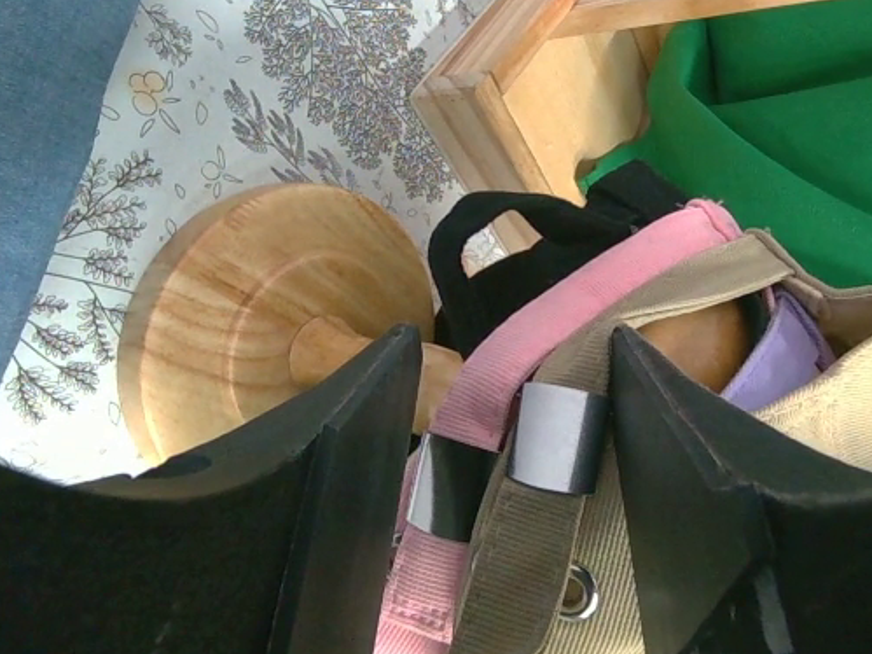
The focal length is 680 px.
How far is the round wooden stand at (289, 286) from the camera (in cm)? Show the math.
Physical size ≈ 13.7 cm
Edge pixels: (118, 366), (404, 233)
Apparent size = √((404 − 118)² + (366 − 233)²) = 315 px
Distance from the camera = focal length × physical size / apparent size = 680 × 13.7 / 315 = 29.6 cm
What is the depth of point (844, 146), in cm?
40.3
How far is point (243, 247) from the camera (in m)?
0.272
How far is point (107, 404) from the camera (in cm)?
26.2
